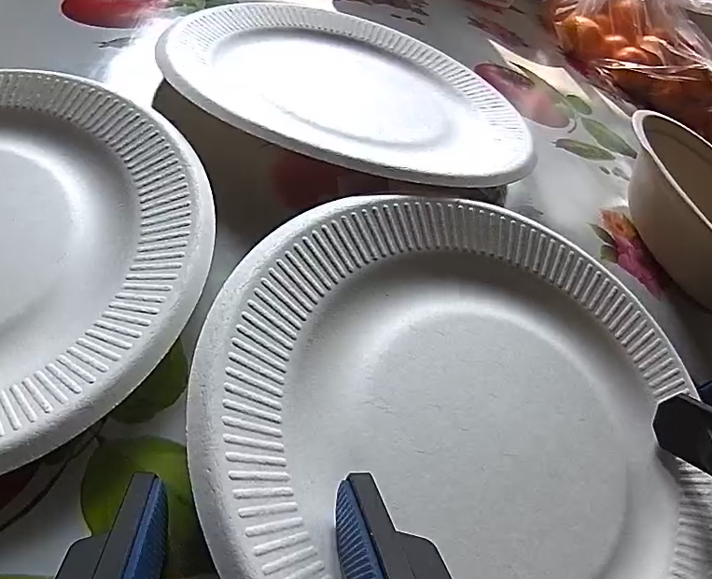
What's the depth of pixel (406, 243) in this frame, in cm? 18.1
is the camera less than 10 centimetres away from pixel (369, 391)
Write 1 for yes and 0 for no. 0
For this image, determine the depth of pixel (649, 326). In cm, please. 19.1
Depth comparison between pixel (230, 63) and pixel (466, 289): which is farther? pixel (230, 63)
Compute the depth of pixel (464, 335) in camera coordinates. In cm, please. 17.6
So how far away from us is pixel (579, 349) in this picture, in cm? 18.9
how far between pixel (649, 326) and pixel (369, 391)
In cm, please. 11.3
